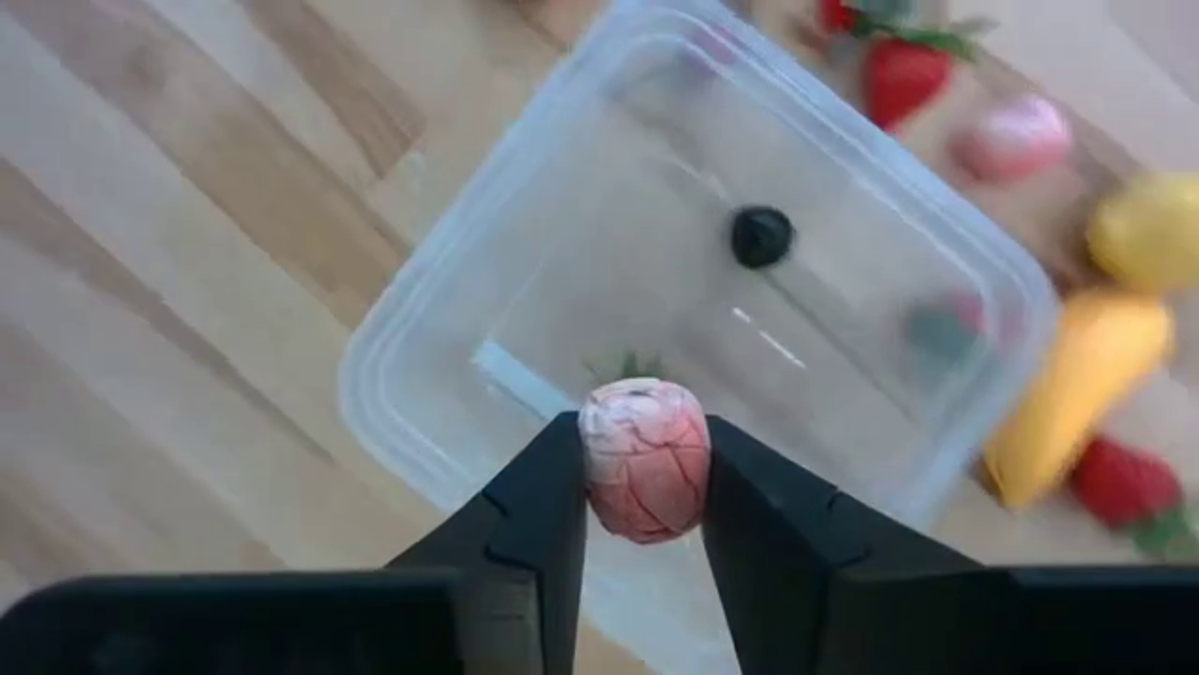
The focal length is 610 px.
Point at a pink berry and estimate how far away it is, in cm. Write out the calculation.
Location: (647, 456)
Edge pixels: (638, 379), (658, 543)
Size in the image = sqrt((658 - 638)^2 + (543 - 379)^2) = 165 px
True size ≈ 2.5 cm
Depth = focal length * true size / size in the image = 610 * 2.5 / 165 = 9.2 cm
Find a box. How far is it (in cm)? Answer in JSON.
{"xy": [546, 302], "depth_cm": 24.9}
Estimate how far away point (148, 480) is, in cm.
25.3
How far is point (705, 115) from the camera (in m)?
0.25
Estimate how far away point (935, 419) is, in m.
0.25
